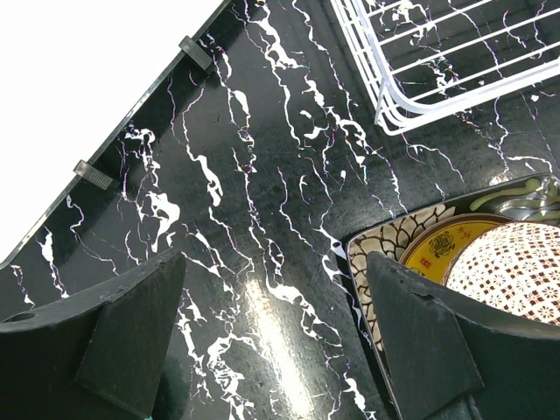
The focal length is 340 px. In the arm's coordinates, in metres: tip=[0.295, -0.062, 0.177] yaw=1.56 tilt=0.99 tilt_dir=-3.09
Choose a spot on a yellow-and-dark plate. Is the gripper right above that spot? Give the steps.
Yellow-and-dark plate: at (432, 251)
Going straight down, the gripper lands at: (294, 255)
Offset right in the picture ≈ 0.118 m
Offset up in the picture ≈ 0.004 m
Picture right, in the arm's axes = (cos(yaw), sin(yaw)) = (cos(1.56), sin(1.56)) = (0.011, 1.000)
Picture up, in the arm's axes = (-sin(yaw), cos(yaw)) = (-1.000, 0.011)
Move = offset right × picture right + offset up × picture up = 0.118 × (0.011, 1.000) + 0.004 × (-1.000, 0.011) = (-0.003, 0.118) m
Goal = tip + move = (0.295, -0.062) + (-0.003, 0.118) = (0.292, 0.056) m
Length of the move = √((-0.003)² + 0.118²) = 0.118 m
Lined up (within 0.02 m)? 0.118 ≥ 0.02, so no
